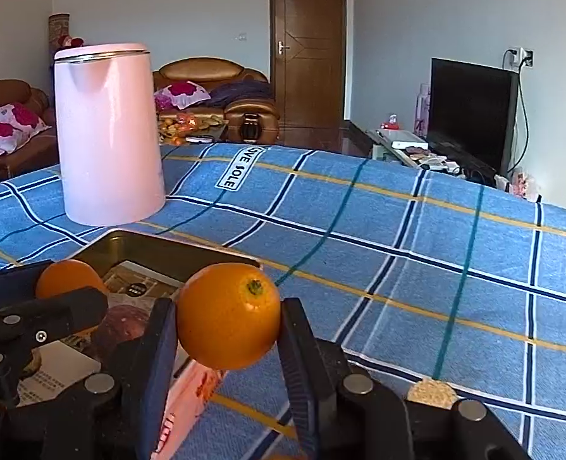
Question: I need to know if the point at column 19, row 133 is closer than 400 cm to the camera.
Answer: Yes

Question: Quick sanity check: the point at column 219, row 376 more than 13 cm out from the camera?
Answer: Yes

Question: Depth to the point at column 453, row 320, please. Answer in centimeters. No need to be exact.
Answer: Roughly 30 cm.

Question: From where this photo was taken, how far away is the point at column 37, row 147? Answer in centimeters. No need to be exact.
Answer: Roughly 217 cm from the viewpoint.

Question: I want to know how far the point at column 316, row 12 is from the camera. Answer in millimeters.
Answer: It's roughly 3905 mm from the lens.

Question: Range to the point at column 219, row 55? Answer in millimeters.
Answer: Somewhere near 3949 mm.

